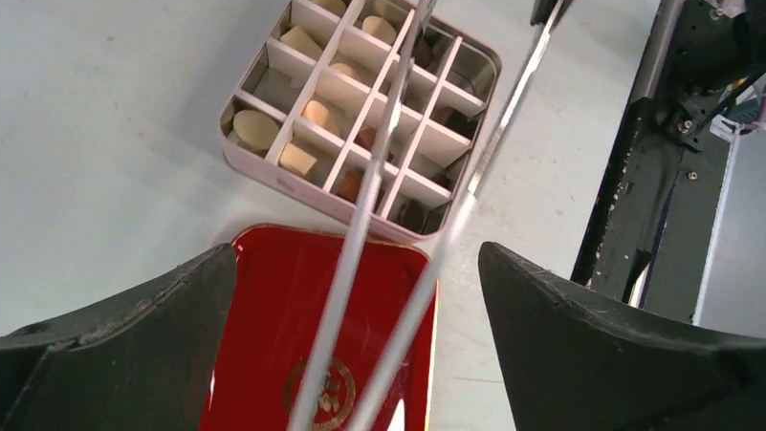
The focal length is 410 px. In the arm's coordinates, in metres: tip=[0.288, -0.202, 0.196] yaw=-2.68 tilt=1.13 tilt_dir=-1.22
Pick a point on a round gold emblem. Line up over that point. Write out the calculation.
Round gold emblem: pixel (336, 393)
Spot straight below the gripper: (309, 279)
Error right in the image ≈ 0.022 m
Error up in the image ≈ -0.087 m
Image right, in the arm's axes = (cos(yaw), sin(yaw)) = (cos(-2.68), sin(-2.68)) = (-0.895, -0.445)
Image up, in the arm's axes = (-sin(yaw), cos(yaw)) = (0.445, -0.895)
Move = error right * image right + error up * image up = 0.022 * (-0.895, -0.445) + (-0.087) * (0.445, -0.895) = (-0.058, 0.068) m
Goal = tip + move = (0.288, -0.202) + (-0.058, 0.068) = (0.230, -0.134) m
Length of the move = sqrt((-0.058)^2 + 0.068^2) = 0.089 m
Lined up before moving (within 0.02 m)? 0.089 >= 0.02, so no
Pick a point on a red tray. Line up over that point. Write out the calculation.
Red tray: pixel (285, 256)
Spot straight below the gripper: (309, 279)
Error right in the image ≈ -0.019 m
Error up in the image ≈ 0.017 m
Image right, in the arm's axes = (cos(yaw), sin(yaw)) = (cos(-2.68), sin(-2.68)) = (-0.895, -0.445)
Image up, in the arm's axes = (-sin(yaw), cos(yaw)) = (0.445, -0.895)
Move = error right * image right + error up * image up = -0.019 * (-0.895, -0.445) + 0.017 * (0.445, -0.895) = (0.025, -0.007) m
Goal = tip + move = (0.288, -0.202) + (0.025, -0.007) = (0.313, -0.209) m
Length of the move = sqrt(0.025^2 + (-0.007)^2) = 0.026 m
Lined up before moving (within 0.02 m)? 0.026 >= 0.02, so no
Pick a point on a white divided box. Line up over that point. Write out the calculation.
White divided box: pixel (311, 163)
Spot straight below the gripper: (309, 279)
Error right in the image ≈ -0.003 m
Error up in the image ≈ 0.085 m
Image right, in the arm's axes = (cos(yaw), sin(yaw)) = (cos(-2.68), sin(-2.68)) = (-0.895, -0.445)
Image up, in the arm's axes = (-sin(yaw), cos(yaw)) = (0.445, -0.895)
Move = error right * image right + error up * image up = -0.003 * (-0.895, -0.445) + 0.085 * (0.445, -0.895) = (0.041, -0.075) m
Goal = tip + move = (0.288, -0.202) + (0.041, -0.075) = (0.329, -0.277) m
Length of the move = sqrt(0.041^2 + (-0.075)^2) = 0.085 m
Lined up before moving (within 0.02 m)? 0.085 >= 0.02, so no
